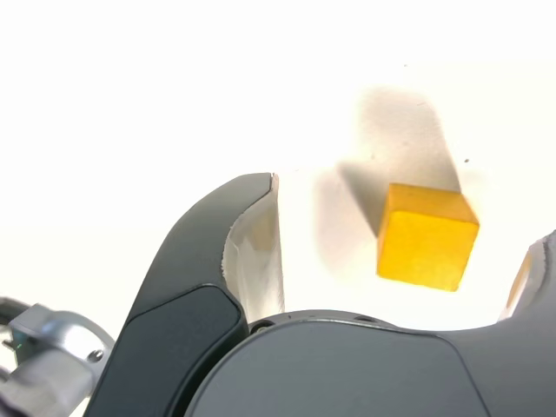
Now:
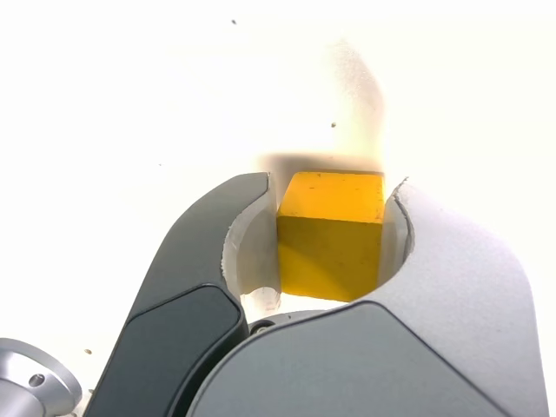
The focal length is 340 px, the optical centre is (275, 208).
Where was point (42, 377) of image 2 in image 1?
[101, 354]
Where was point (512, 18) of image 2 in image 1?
out of view
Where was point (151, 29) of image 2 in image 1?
[331, 59]
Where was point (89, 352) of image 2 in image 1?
hidden
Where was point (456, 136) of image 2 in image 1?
out of view
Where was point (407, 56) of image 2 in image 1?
[547, 116]
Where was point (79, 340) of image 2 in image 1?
hidden
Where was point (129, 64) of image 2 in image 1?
[299, 84]
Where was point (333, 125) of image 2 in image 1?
[466, 161]
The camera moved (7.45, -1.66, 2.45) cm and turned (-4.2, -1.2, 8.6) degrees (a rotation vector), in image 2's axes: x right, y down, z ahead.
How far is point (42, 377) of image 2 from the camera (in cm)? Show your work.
In image 1: (101, 354)
Lens distortion: small
With the camera's turn undone = (101, 354) rotated by (4.2, 1.2, -8.6) degrees = (136, 347)
Shift in x = 136 − 42 = 94 px
Pixels from centre = 136 − 275 = -139 px
Depth = (focal length × move right − pixels from centre × move ahead) / shift = (340 × 7.45 − (-139) × 2.45) / 94 = (2533 − (-340.55)) / 94 = 2873.55 / 94 = 30.6 cm
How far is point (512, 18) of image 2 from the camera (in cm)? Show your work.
In image 1: out of view, so can't triangulate
Estimated depth ≈ 11.8 cm
